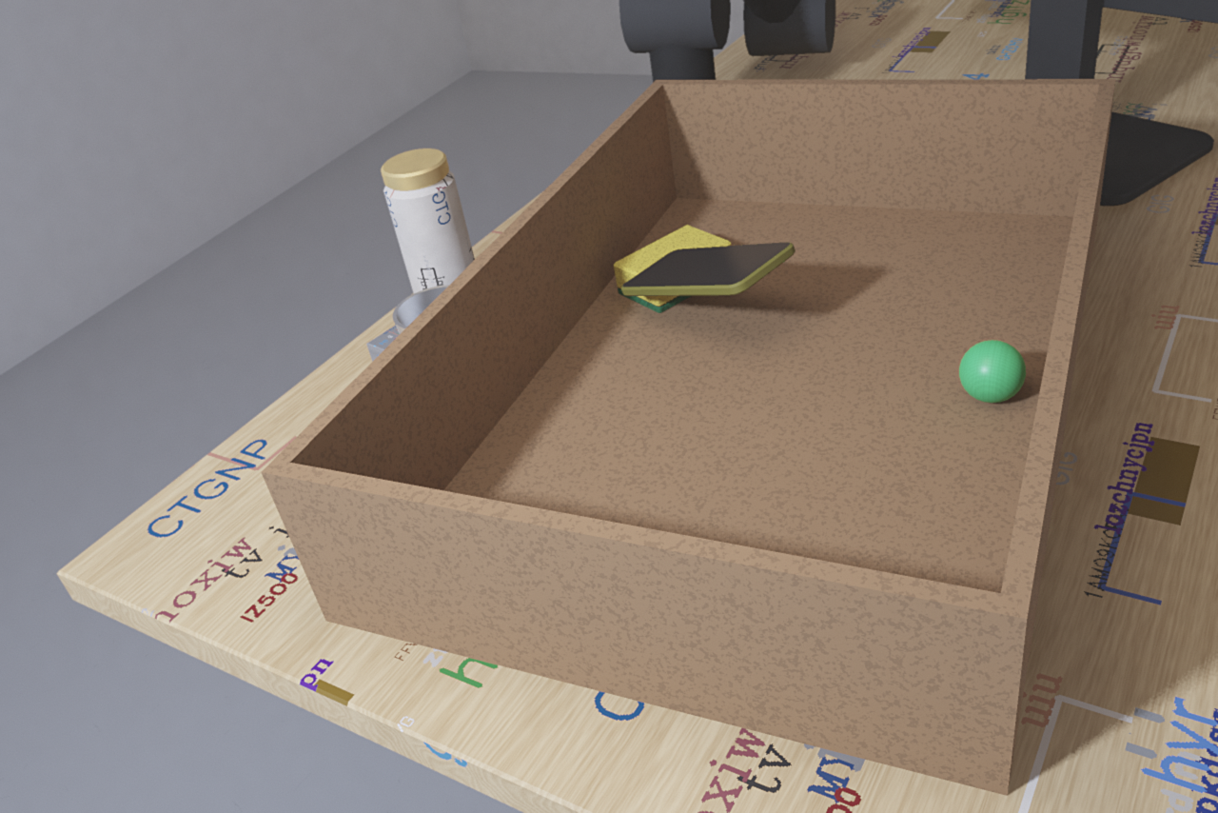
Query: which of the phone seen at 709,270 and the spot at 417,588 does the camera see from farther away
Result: The phone seen at 709,270
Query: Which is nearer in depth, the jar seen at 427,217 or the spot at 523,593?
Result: The spot at 523,593
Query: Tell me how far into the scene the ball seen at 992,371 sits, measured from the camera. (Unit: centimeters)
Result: Approx. 70.6 centimetres
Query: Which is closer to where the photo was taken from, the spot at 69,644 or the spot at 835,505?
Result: The spot at 835,505
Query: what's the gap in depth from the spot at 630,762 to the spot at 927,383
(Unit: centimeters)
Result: Approx. 21.7 centimetres
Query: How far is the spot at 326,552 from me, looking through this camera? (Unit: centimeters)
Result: Approx. 61.4 centimetres
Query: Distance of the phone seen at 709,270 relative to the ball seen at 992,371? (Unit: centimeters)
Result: Approx. 22.1 centimetres
